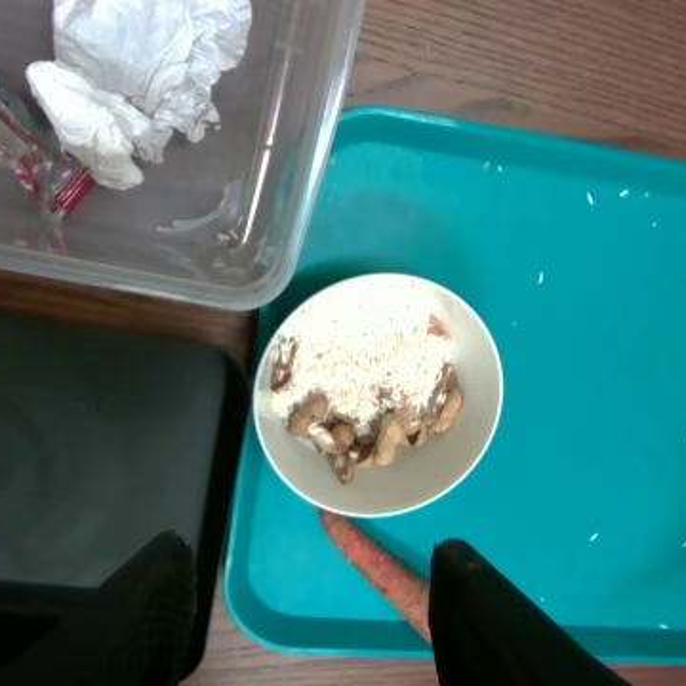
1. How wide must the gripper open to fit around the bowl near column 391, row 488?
12cm
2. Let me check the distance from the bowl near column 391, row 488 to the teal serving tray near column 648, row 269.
19cm
